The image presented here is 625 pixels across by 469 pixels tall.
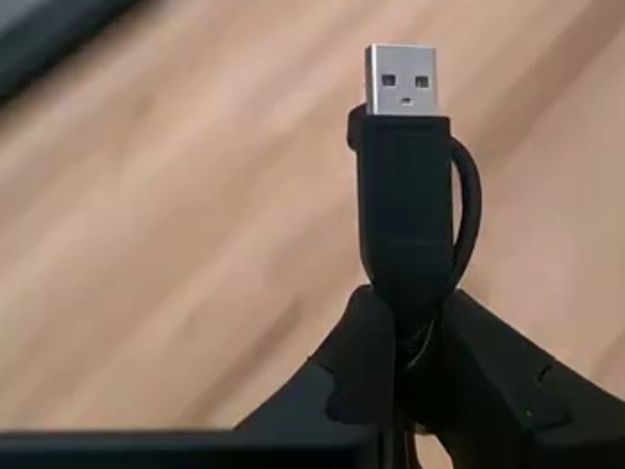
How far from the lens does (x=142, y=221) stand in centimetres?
37.0

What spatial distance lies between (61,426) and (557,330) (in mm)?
278

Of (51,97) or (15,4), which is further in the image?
(15,4)

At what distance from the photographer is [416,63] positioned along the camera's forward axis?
0.104 m

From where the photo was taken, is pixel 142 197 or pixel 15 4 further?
pixel 15 4

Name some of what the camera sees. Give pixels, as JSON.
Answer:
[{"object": "USB cable", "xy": [407, 176]}]

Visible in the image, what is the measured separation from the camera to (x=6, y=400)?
0.335 metres

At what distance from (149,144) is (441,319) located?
0.332m

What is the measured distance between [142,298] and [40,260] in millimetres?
70

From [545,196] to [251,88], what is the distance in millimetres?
208

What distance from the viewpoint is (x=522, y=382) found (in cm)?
6.8

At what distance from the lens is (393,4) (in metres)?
0.421

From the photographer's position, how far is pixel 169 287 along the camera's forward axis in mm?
351

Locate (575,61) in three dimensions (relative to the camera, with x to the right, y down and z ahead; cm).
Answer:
(18.5, -12.2, 38.8)

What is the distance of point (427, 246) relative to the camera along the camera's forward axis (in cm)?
10.0

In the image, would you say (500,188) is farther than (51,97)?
No

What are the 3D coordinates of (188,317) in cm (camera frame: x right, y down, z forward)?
(-7.0, 4.8, 34.3)

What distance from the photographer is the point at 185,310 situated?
34.5 centimetres
